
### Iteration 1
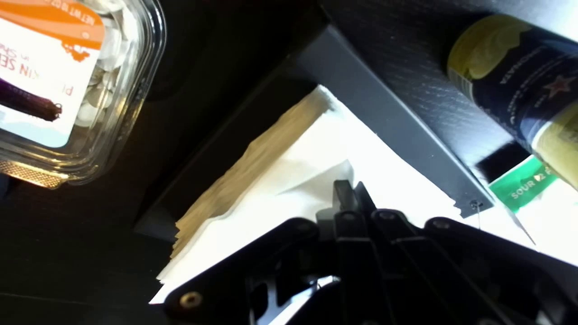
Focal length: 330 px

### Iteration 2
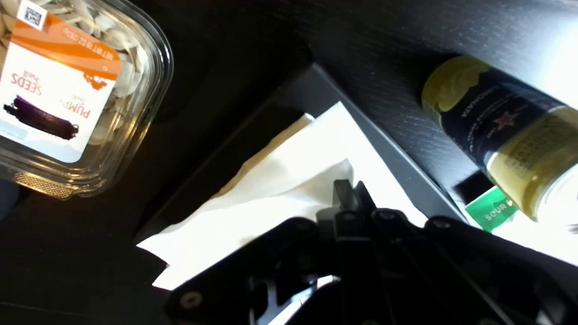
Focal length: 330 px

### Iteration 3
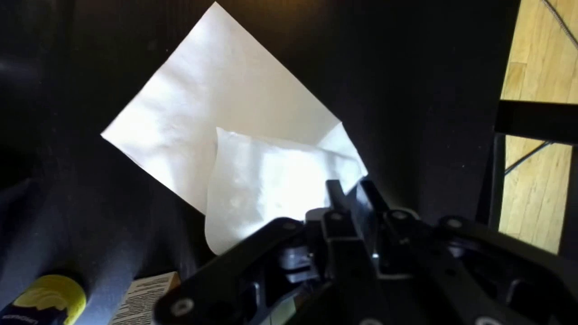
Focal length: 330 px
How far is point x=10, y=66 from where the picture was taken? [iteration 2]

About 0.183 meters.

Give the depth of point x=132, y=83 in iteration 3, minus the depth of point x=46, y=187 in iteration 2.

0.087 meters.

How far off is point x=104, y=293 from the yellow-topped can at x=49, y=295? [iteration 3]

About 0.055 meters.

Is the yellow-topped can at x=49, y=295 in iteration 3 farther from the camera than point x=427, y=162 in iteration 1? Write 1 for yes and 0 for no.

1

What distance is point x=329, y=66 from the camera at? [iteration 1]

About 0.203 meters.

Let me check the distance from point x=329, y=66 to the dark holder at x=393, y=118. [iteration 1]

About 0.062 meters.

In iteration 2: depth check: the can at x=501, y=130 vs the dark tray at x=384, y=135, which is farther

The dark tray.

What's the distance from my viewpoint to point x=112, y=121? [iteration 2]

About 0.209 meters.

